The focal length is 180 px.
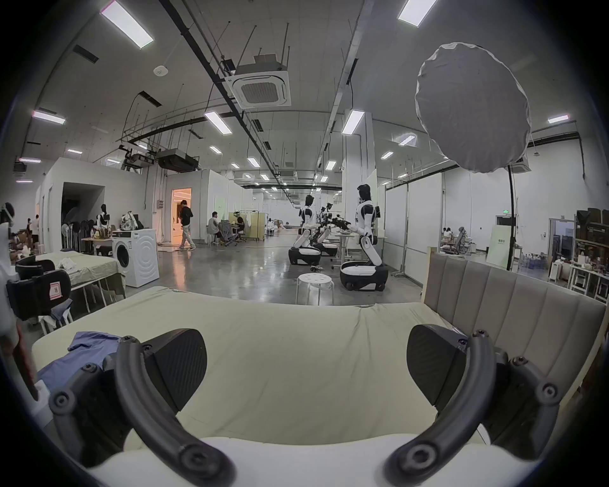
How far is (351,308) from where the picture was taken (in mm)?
1025

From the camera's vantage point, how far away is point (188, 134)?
20.148ft

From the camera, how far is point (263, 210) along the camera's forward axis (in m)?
7.619

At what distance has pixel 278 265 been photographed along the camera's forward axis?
13.263ft

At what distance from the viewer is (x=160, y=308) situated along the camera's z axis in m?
0.784

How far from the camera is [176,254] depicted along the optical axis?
14.986ft

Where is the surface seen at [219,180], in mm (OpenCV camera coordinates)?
(-3774, -2797, 7126)

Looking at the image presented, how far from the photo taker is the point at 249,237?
741.6 centimetres

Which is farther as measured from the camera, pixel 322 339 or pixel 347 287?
pixel 347 287

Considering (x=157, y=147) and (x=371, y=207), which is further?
(x=157, y=147)

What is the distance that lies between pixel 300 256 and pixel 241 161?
6348 mm

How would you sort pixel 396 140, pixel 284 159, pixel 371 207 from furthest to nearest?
pixel 284 159 → pixel 396 140 → pixel 371 207

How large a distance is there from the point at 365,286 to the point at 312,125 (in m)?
6.659

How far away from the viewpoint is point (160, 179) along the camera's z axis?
230.95 inches

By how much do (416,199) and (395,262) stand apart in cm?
143.4

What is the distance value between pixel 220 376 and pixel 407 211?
3612 mm

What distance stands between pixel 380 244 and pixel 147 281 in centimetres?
501.0

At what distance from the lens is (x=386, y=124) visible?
19.600 feet

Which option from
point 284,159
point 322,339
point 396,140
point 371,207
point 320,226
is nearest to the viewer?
point 322,339

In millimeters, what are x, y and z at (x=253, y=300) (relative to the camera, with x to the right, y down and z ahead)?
(-652, 725, 2196)

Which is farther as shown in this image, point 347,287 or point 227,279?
point 227,279

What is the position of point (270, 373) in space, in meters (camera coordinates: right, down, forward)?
(-0.112, 0.427, 0.486)

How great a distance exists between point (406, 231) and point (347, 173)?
364.5 cm
